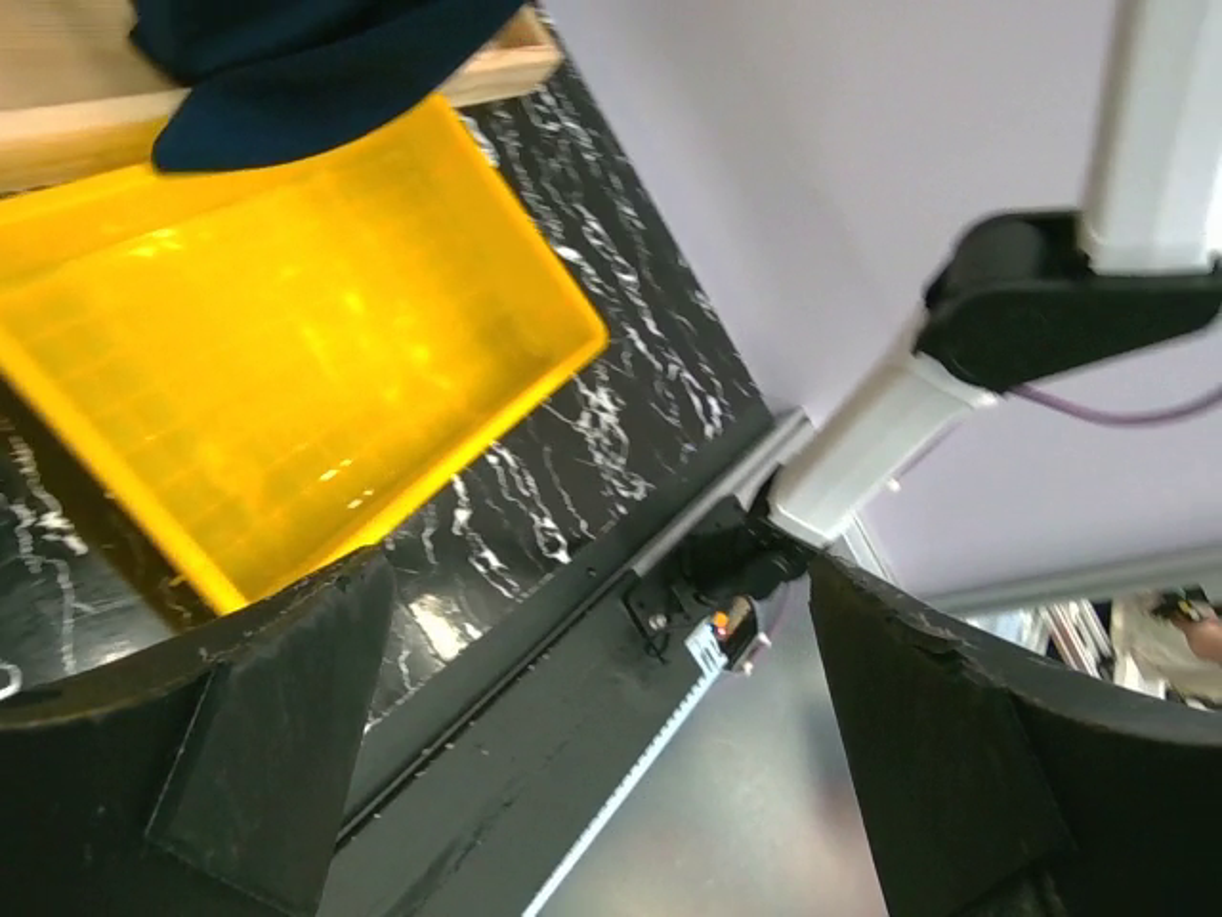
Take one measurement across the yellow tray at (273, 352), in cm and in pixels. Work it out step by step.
True size ≈ 24.1 cm
Edge pixels: (182, 179), (415, 505)
Size in pixels = √((415 - 182)² + (505 - 179)²) = 401 px
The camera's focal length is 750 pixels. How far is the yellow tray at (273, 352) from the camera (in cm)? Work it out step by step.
Distance from the camera = focal length · true size / size in pixels = 750 · 24.1 / 401 = 45.1 cm
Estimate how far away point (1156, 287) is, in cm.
32.8
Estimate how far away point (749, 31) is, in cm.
74.9
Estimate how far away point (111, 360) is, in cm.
42.6
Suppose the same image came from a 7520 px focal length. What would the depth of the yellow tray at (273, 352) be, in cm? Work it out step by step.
Distance from the camera = focal length · true size / size in pixels = 7520 · 24.1 / 401 = 452.0 cm
